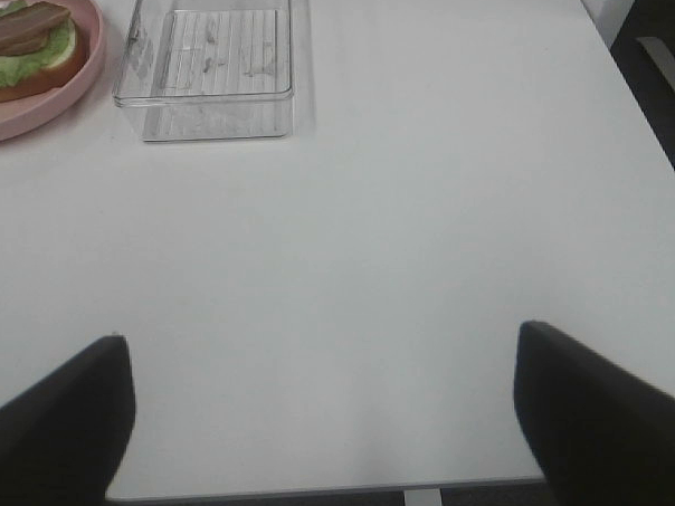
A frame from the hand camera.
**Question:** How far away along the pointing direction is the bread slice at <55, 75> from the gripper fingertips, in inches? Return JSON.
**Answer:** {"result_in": 15.1}

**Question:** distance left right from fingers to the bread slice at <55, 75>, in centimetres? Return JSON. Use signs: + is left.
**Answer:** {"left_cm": 21.0}

